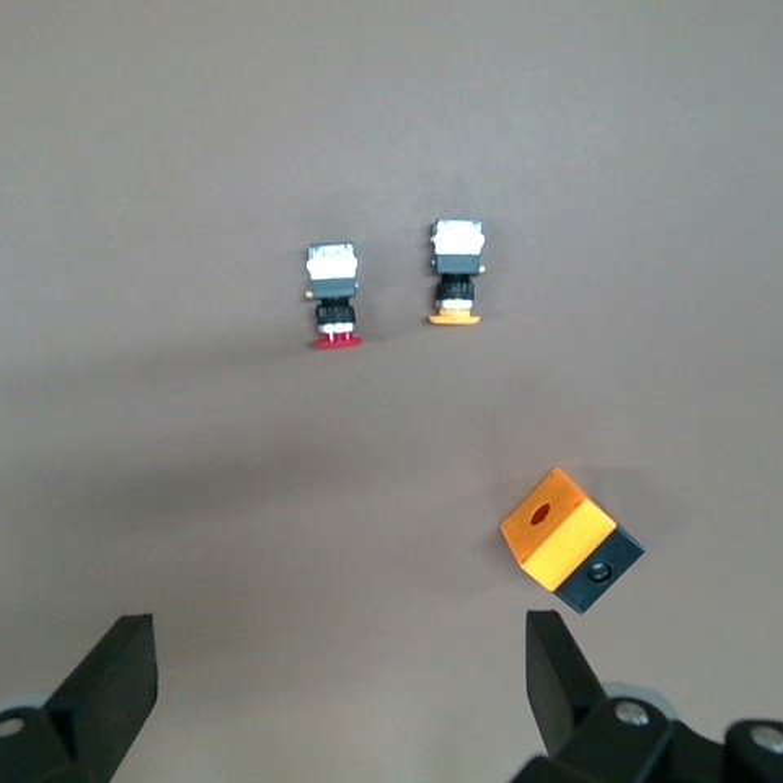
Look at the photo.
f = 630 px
Input: Am I, at my fingertips, closer than 40 cm to the orange-capped pushbutton @ (x=558, y=526)? Yes or no?
Output: Yes.
